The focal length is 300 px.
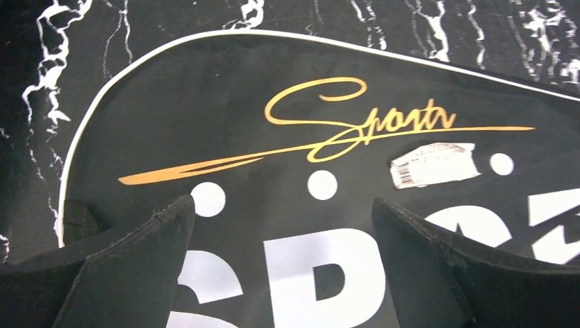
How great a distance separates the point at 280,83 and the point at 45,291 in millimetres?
163

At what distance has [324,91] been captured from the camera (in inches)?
7.83

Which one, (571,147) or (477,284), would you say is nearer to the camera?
(477,284)

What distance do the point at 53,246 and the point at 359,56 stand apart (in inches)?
9.21

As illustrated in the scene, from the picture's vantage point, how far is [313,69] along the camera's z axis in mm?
200

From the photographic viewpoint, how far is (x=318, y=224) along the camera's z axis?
0.189 metres

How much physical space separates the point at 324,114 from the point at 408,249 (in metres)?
0.112

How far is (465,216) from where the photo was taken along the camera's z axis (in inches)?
8.09

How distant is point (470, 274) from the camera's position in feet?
0.232

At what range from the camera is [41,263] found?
67mm

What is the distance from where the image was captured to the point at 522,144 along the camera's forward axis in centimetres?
21.8

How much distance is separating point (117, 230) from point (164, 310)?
1.53 inches

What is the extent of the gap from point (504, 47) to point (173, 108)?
0.273 meters

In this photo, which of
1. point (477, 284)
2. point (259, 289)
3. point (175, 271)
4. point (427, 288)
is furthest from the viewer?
point (259, 289)

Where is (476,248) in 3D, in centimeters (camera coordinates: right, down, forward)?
(5.3, 2.4, 8.5)

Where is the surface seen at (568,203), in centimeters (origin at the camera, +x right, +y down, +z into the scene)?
(20.4, 2.9, 22.1)

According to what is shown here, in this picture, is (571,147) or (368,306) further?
(571,147)

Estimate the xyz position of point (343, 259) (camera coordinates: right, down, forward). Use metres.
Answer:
(0.034, 0.060, 0.190)

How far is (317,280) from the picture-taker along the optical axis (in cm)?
18.6

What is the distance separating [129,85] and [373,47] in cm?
17.8

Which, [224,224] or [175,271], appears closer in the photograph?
[175,271]

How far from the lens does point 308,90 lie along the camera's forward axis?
0.198m

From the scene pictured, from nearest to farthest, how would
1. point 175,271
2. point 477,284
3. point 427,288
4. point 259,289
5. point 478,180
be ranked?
point 477,284 < point 427,288 < point 175,271 < point 259,289 < point 478,180
